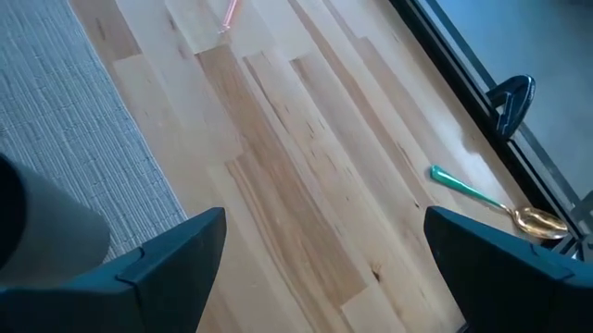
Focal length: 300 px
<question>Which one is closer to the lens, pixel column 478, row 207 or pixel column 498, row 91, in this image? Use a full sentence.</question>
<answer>Weighing pixel column 478, row 207 against pixel column 498, row 91 for camera distance, the nearer is pixel column 478, row 207.</answer>
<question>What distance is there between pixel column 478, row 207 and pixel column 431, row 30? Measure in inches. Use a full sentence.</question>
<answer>The Euclidean distance from pixel column 478, row 207 to pixel column 431, row 30 measures 9.3 inches.</answer>
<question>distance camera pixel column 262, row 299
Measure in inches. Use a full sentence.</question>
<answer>Pixel column 262, row 299 appears at a camera distance of 10.2 inches.</answer>
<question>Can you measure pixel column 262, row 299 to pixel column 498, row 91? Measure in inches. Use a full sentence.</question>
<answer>Measured point to point, pixel column 262, row 299 and pixel column 498, row 91 are 15.6 inches apart.</answer>
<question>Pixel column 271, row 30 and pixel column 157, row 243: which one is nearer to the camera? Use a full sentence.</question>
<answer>Weighing pixel column 271, row 30 against pixel column 157, row 243 for camera distance, the nearer is pixel column 157, row 243.</answer>
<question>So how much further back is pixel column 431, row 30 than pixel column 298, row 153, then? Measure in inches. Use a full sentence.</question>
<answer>Compared with pixel column 298, row 153, pixel column 431, row 30 is farther from the lens by 3.3 inches.</answer>
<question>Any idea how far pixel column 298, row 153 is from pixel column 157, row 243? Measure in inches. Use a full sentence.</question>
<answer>The actual distance between pixel column 298, row 153 and pixel column 157, row 243 is close to 9.4 inches.</answer>
